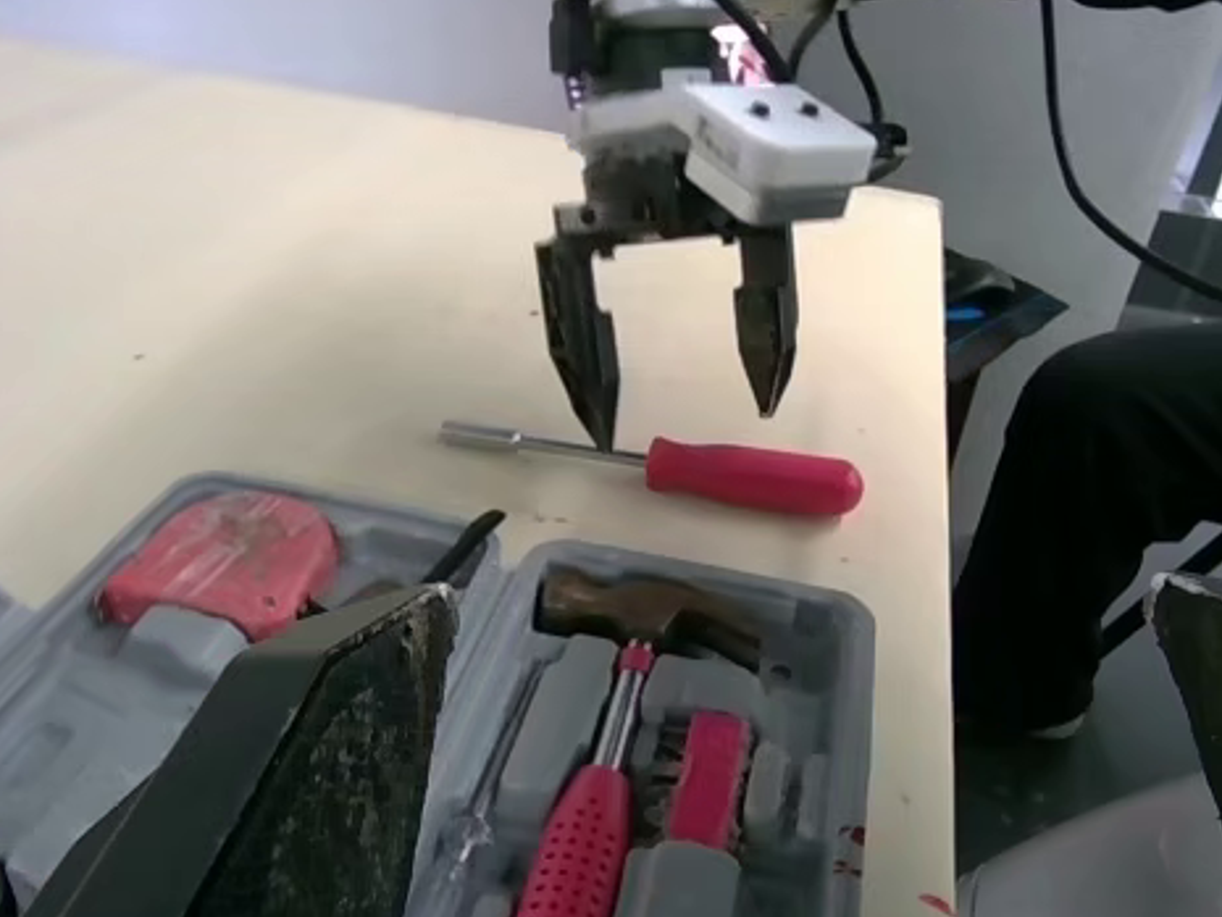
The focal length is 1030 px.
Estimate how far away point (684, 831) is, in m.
0.263
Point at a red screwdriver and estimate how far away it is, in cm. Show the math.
Position in the image: (792, 484)
Edge pixels: (443, 429), (861, 494)
Span in pixels = sqrt((861 - 443)**2 + (494 - 429)**2) = 423 px
Physical span ~ 17.0 cm
Depth = focal length * physical span / span in pixels = 1030 * 17.0 / 423 = 41.4 cm
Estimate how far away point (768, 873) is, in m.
0.263
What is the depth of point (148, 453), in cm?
38.4
